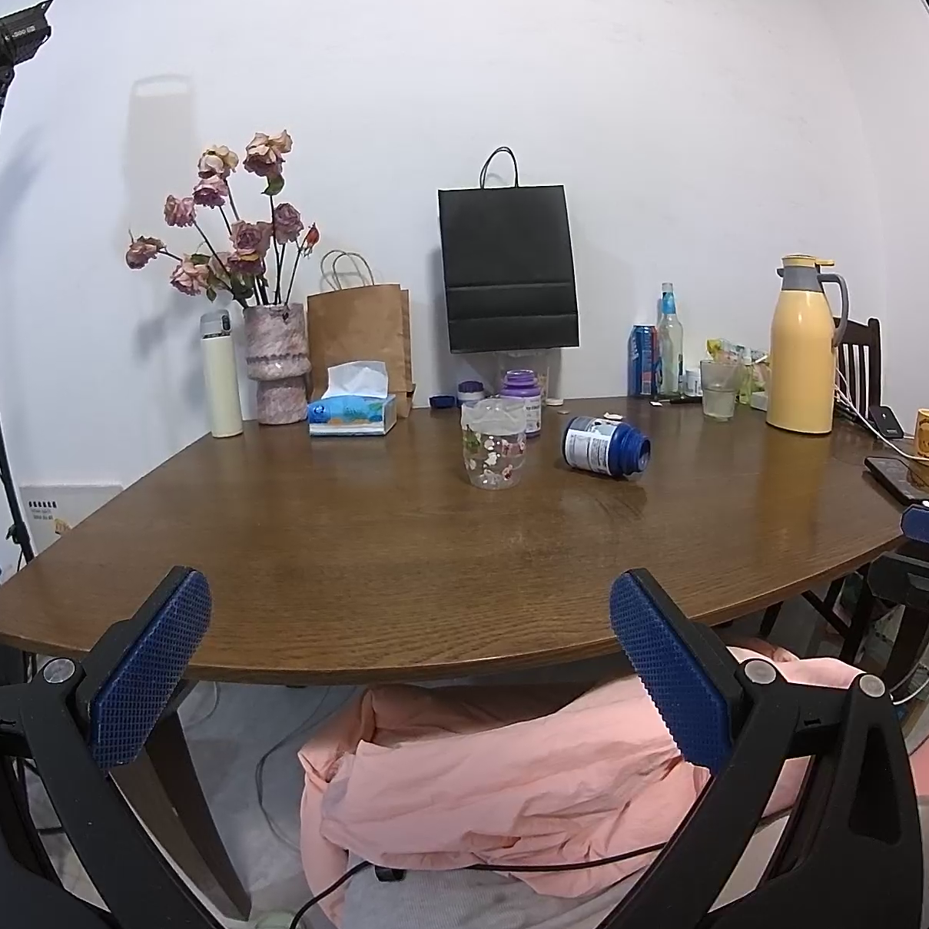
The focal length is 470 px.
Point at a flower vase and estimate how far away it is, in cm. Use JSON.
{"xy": [276, 363], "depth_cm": 87.7}
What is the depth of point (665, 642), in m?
0.075
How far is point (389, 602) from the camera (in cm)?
31.1
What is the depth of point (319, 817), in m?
0.250
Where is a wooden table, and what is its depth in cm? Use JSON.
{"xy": [413, 559], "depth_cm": 37.1}
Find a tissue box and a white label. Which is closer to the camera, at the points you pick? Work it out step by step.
Tissue box: pixel (353, 409), depth ≈ 77.1 cm
White label: pixel (599, 445), depth ≈ 50.2 cm
Compare the depths: 50.2 < 77.1
Answer: white label
